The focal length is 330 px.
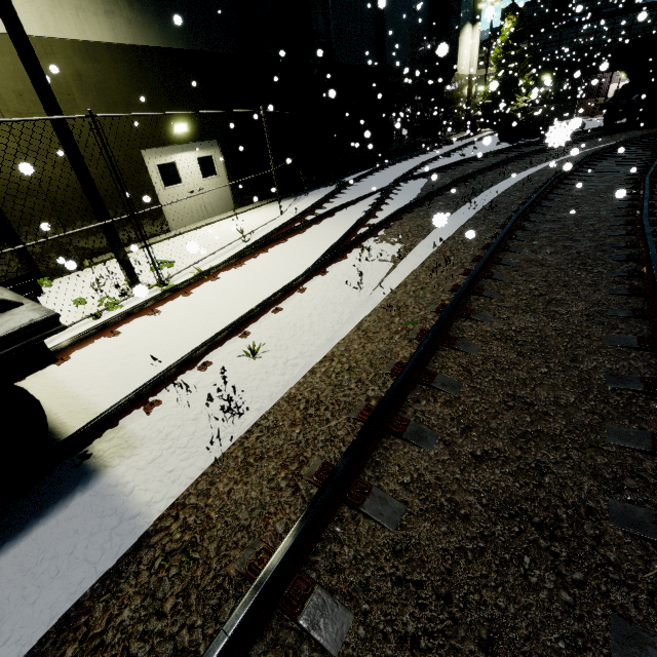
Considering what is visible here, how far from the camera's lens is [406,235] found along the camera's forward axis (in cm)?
766

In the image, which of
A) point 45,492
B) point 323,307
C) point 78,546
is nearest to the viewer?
point 78,546

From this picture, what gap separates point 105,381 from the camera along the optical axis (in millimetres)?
4008

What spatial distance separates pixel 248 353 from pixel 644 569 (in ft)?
12.3

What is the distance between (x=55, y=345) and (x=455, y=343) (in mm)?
5301

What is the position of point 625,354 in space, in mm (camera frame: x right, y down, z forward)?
(3030, 267, 3350)

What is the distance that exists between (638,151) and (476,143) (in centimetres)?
1220

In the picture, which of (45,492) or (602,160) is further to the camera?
(602,160)

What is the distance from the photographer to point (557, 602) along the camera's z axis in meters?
1.80

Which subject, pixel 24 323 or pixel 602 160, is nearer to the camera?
pixel 24 323

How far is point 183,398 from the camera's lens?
11.6 ft

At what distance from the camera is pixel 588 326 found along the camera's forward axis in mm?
3826

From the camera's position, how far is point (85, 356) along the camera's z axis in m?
4.52

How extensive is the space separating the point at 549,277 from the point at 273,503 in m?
4.97

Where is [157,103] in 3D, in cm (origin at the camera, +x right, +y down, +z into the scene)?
(-523, -689, 1005)

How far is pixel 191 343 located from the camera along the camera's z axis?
14.8 ft

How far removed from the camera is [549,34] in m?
30.9

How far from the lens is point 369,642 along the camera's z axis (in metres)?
1.75

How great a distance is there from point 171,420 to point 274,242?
5.54 meters

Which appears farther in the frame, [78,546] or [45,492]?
[45,492]

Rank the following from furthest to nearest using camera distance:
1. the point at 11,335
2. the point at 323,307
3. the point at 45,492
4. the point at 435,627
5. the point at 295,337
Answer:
the point at 323,307 → the point at 295,337 → the point at 45,492 → the point at 11,335 → the point at 435,627

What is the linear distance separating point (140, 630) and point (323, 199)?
36.9 ft

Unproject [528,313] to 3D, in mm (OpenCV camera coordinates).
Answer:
(2562, -191, 4215)
